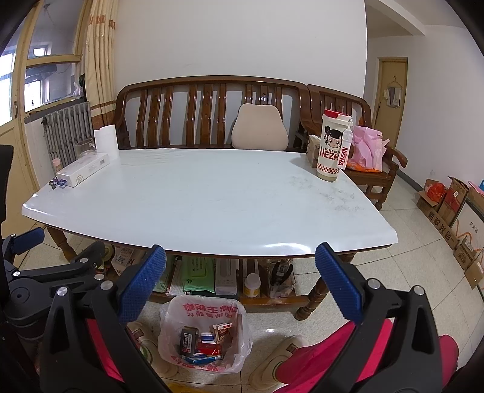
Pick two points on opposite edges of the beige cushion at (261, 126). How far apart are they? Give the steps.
Physical size ~ 38.2 cm
Edge pixels: (233, 125), (285, 128)
Apparent size = sqrt((285 - 233)**2 + (128 - 125)**2) = 52 px
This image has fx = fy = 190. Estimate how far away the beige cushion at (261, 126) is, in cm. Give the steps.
Depth = focal length * physical size / apparent size = 190 * 38.2 / 52 = 139.6 cm
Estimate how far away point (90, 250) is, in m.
0.107
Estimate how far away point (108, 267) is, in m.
0.515
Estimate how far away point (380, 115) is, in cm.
238.9
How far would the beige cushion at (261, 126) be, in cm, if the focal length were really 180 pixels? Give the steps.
Depth = focal length * physical size / apparent size = 180 * 38.2 / 52 = 132.2 cm
